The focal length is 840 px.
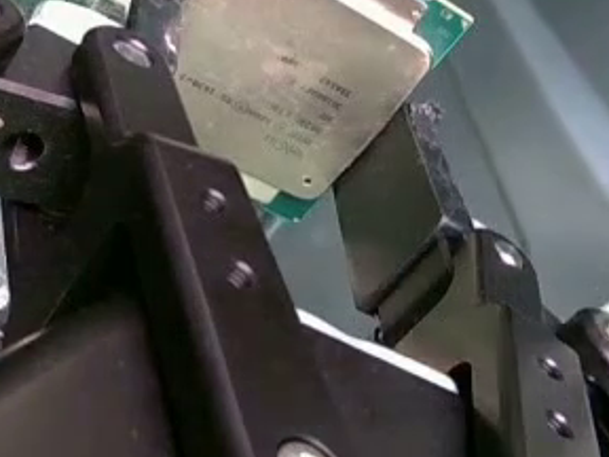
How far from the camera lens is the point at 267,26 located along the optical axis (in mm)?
138

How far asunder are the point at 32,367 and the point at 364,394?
0.04 m

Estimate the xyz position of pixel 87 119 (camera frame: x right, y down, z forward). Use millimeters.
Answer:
(-27, -14, 103)

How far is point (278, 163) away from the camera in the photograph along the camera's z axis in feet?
0.52

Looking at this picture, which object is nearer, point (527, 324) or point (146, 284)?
point (146, 284)

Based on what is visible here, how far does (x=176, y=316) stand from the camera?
0.08 meters

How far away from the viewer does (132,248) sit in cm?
8.8

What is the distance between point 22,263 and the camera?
10.5cm

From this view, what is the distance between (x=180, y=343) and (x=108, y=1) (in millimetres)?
206

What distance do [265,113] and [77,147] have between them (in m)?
0.05

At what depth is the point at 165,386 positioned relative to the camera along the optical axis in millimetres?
75

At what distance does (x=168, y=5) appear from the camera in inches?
5.13

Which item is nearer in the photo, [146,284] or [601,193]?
[146,284]

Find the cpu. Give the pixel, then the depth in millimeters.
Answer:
(303,72), 145 millimeters

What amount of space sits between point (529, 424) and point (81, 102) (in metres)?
0.07

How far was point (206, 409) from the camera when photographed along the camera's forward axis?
0.07 m

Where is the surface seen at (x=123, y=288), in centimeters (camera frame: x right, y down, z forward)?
(-1.9, 0.6, 8.9)
